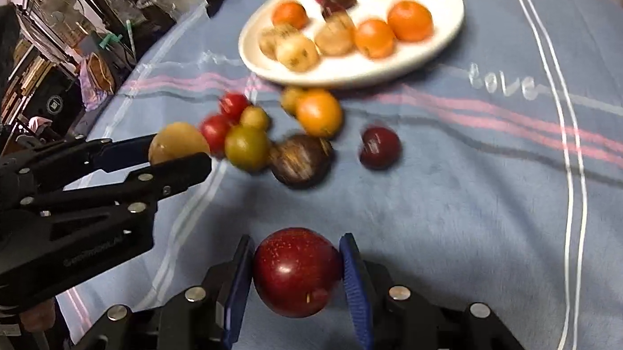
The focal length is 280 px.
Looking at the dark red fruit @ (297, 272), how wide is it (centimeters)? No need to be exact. Approximately 3 cm.
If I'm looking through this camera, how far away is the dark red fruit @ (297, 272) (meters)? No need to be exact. Approximately 0.10 m.
